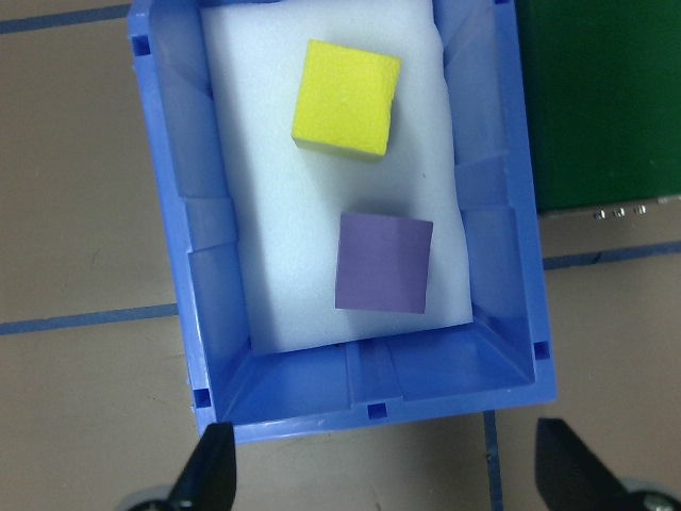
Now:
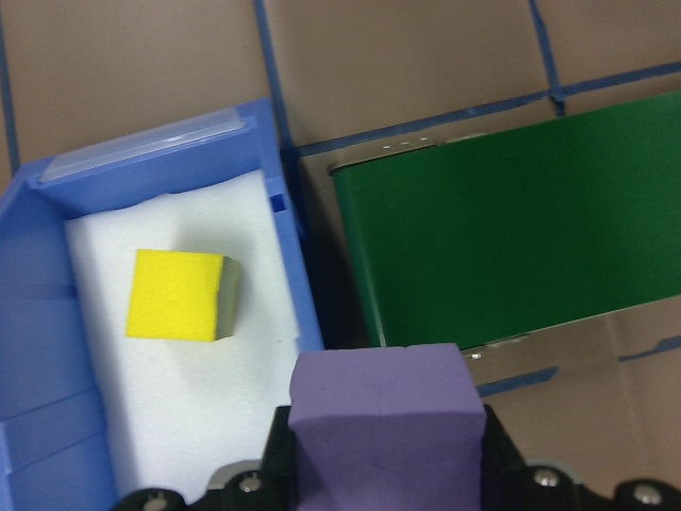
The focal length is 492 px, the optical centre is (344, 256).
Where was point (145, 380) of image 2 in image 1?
[280, 195]
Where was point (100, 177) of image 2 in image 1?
out of view
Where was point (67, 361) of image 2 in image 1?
[212, 161]
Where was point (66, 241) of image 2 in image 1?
[203, 31]
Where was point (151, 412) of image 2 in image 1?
[284, 228]
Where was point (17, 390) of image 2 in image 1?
[186, 174]
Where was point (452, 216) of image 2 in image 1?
[643, 54]
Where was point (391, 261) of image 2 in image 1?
[569, 95]
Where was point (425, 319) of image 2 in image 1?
[593, 162]
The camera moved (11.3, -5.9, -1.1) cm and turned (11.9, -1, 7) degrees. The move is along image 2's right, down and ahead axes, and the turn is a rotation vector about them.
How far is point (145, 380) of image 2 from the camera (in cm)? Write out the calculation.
In image 1: (280, 195)
Lens distortion: small
Corrected for the turn = (280, 195) rotated by (-11.9, 1, -7) degrees = (288, 305)
Shift in x = 288 - 145 = 143 px
Pixels from centre = 288 - 344 = -56 px
Depth = (focal length · move right - pixels from centre · move ahead) / shift = (492 · 11.3 - (-56) · (-1.1)) / 143 = (5559.6 - 61.6) / 143 = 5498 / 143 = 38.4 cm
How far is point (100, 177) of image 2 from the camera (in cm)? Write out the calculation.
In image 1: out of view, so can't triangulate
Depth ≈ 37.3 cm
